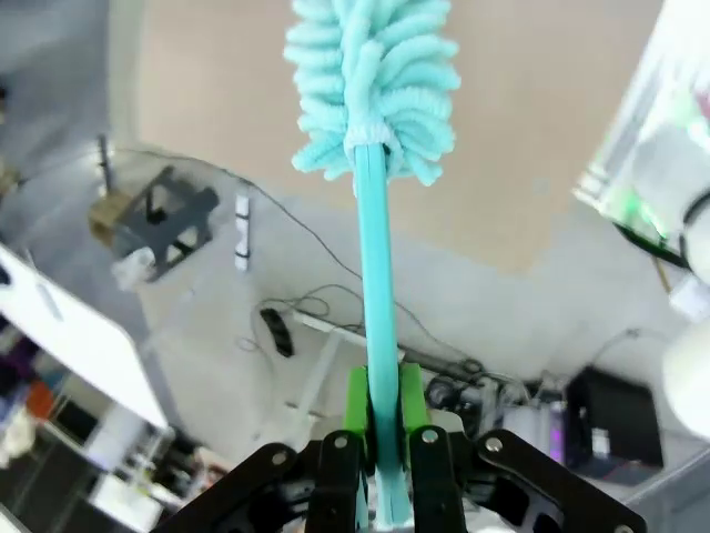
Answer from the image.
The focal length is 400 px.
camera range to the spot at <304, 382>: 95.2 inches
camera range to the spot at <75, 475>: 167.8 inches
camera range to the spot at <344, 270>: 69.2 inches
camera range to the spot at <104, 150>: 70.7 inches
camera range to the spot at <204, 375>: 111.2 inches
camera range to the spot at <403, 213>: 19.5 inches
